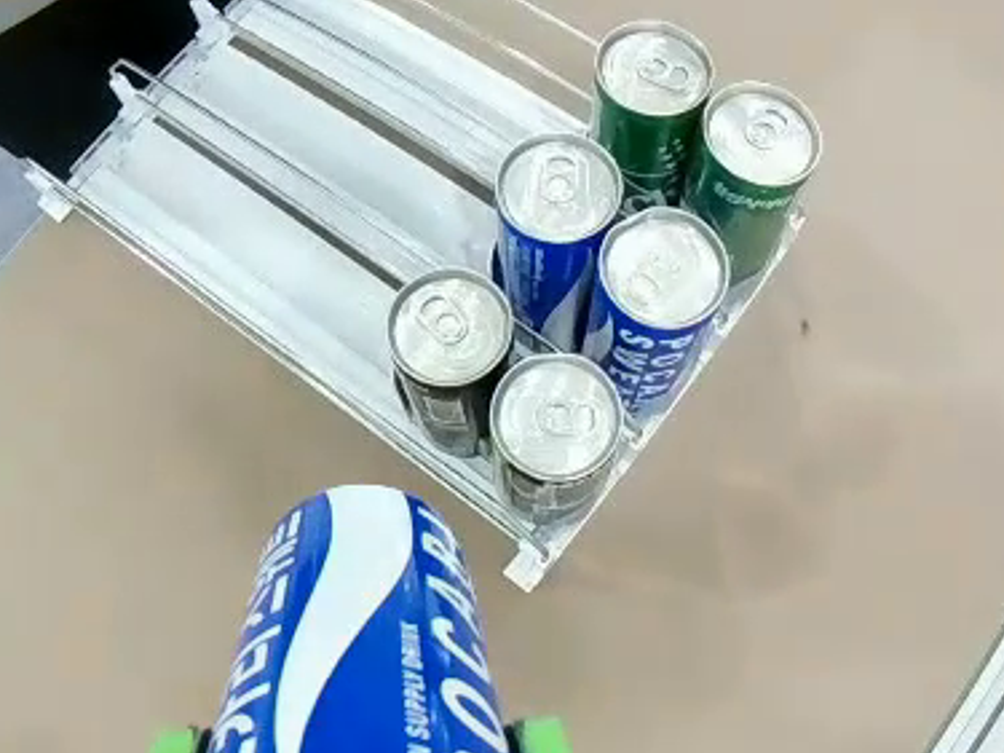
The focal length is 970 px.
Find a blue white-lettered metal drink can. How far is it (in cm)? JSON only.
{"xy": [558, 188], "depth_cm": 37.3}
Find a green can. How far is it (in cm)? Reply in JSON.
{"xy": [761, 154], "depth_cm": 36.2}
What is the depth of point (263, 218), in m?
0.543
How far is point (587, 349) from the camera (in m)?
0.438
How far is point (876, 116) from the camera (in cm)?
50.7
